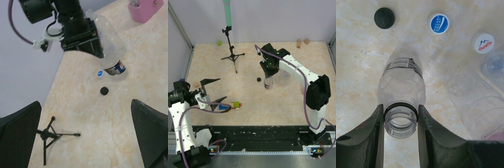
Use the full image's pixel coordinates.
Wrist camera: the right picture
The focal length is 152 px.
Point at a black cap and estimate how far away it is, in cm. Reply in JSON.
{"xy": [384, 17], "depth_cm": 21.8}
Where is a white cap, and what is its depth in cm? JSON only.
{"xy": [483, 42], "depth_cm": 23.4}
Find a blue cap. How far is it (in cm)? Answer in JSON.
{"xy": [439, 23], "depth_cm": 22.0}
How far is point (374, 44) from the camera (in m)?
0.247
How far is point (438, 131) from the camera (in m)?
0.082
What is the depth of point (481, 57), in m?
0.257
